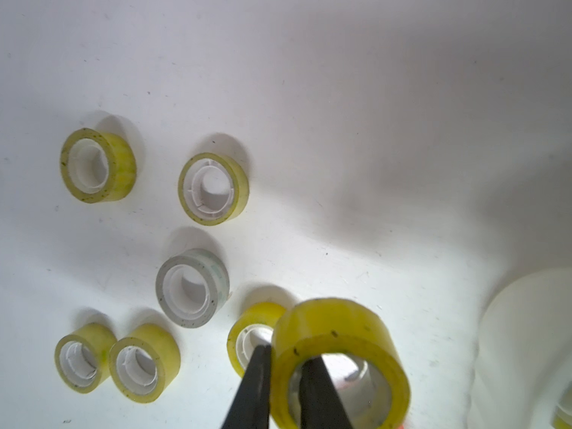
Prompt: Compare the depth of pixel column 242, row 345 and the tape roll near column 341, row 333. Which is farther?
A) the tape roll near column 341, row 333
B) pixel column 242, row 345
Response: B

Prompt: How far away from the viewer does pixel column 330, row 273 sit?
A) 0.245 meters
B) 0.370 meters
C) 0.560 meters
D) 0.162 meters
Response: D

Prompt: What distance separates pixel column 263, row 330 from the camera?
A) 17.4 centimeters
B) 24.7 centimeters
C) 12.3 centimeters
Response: A

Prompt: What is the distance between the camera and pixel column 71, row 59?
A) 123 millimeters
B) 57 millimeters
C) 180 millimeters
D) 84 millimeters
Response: C

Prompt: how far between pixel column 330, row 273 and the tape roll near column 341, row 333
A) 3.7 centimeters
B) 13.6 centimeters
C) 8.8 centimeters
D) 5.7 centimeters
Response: C

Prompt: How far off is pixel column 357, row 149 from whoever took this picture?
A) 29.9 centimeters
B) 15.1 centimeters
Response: B

